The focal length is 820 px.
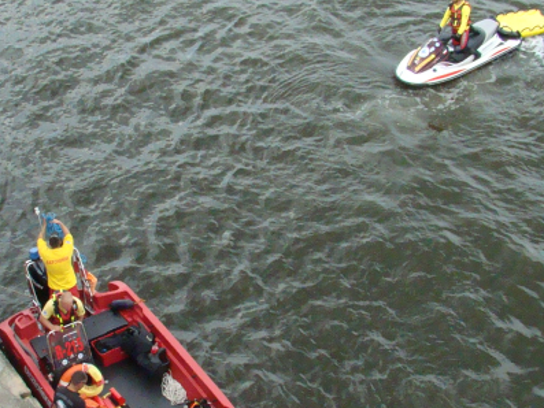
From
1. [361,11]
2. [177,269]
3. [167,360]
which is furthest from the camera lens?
[361,11]

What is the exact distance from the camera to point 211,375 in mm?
13096

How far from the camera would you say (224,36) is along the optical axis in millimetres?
20711

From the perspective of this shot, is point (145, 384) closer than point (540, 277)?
Yes

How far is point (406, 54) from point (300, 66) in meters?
2.65

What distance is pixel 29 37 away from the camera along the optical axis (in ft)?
66.7

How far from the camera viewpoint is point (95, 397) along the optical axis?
11.4m

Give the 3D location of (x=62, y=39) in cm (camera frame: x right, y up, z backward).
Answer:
(-524, 413, -2034)

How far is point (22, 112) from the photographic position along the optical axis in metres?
18.1

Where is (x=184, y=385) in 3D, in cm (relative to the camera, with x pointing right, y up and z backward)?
(-129, -267, -1193)

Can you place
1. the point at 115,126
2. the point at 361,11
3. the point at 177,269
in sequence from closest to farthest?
1. the point at 177,269
2. the point at 115,126
3. the point at 361,11

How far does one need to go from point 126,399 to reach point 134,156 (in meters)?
6.56

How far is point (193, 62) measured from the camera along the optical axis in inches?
779

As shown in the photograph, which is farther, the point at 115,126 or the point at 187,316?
the point at 115,126

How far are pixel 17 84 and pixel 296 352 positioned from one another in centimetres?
986

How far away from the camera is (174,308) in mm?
14086

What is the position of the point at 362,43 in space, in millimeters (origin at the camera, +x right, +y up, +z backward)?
(2205, 3964, -20721)

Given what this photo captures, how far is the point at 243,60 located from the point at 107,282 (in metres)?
7.95

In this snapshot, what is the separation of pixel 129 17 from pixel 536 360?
43.3 feet

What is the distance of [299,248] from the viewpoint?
1530 cm

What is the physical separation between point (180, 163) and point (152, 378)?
6.03 m

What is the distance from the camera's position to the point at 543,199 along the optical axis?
55.3ft

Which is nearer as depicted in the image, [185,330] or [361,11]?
[185,330]
